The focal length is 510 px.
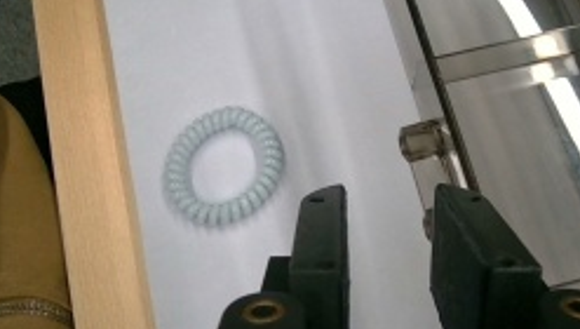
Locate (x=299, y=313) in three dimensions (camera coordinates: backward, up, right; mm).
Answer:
(-67, -20, 1)

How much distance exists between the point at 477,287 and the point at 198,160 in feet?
0.579

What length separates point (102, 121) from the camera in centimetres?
26.4

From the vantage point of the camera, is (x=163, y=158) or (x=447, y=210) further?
(x=163, y=158)

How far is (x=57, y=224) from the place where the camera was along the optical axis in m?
0.270

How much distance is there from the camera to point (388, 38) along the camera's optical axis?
24.9cm

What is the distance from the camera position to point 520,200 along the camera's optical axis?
21.7cm

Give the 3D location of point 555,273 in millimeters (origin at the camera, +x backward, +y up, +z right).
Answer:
(-204, -46, 113)

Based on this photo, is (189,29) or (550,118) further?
(189,29)

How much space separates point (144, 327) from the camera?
0.227 metres

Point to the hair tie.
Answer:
(224, 170)

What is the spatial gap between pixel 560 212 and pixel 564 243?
0.54 inches

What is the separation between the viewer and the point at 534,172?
22.1 centimetres

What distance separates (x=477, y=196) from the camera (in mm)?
93

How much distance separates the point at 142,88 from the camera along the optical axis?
0.248m

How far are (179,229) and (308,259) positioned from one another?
156mm

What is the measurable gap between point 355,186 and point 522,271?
156 millimetres

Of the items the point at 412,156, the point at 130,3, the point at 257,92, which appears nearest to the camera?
the point at 412,156
